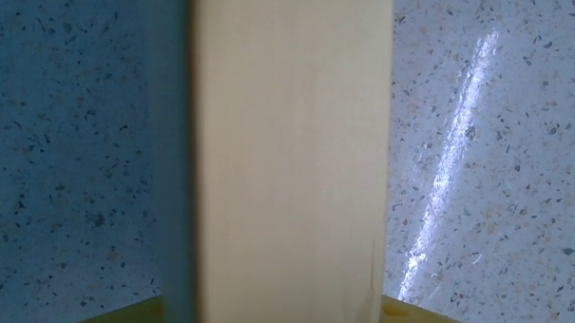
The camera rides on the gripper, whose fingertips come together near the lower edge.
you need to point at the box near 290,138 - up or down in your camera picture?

Up.

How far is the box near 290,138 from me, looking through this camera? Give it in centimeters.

Approximately 5.5 centimetres.

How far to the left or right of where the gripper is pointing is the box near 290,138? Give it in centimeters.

Right: 0.2 centimetres.

